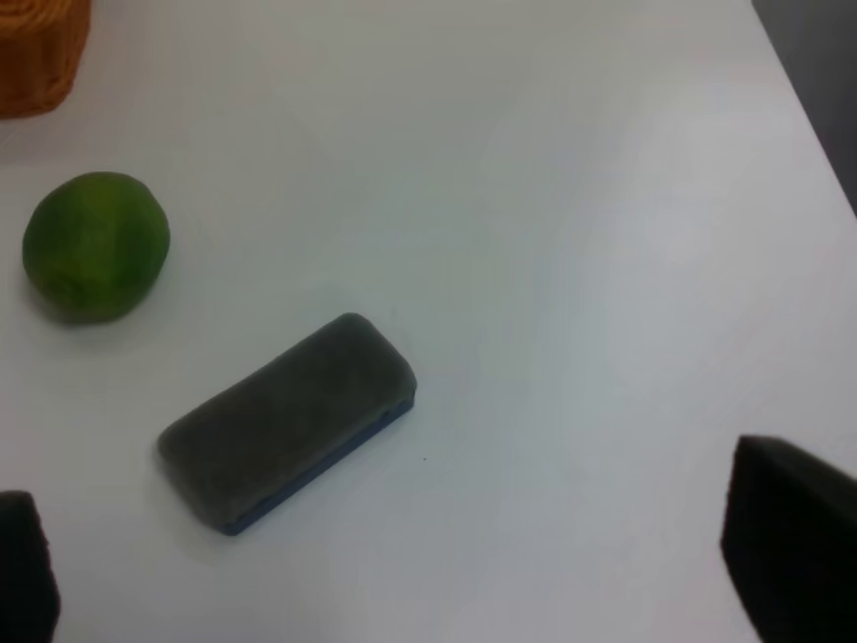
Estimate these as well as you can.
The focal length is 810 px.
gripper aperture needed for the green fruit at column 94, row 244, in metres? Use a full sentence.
The width of the green fruit at column 94, row 244 is 0.06m.
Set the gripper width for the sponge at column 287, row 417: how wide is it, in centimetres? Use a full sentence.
The breadth of the sponge at column 287, row 417 is about 5cm.
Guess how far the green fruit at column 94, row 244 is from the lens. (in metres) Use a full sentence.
In camera coordinates, the green fruit at column 94, row 244 has a depth of 0.31m.
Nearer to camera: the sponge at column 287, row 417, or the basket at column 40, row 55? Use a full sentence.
Of the sponge at column 287, row 417 and the basket at column 40, row 55, nearest the camera position is the sponge.
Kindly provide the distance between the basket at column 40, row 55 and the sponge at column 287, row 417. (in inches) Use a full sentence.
The Euclidean distance from the basket at column 40, row 55 to the sponge at column 287, row 417 measures 8in.
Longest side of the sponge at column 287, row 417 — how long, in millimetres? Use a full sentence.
Along its longest axis, the sponge at column 287, row 417 measures 97mm.
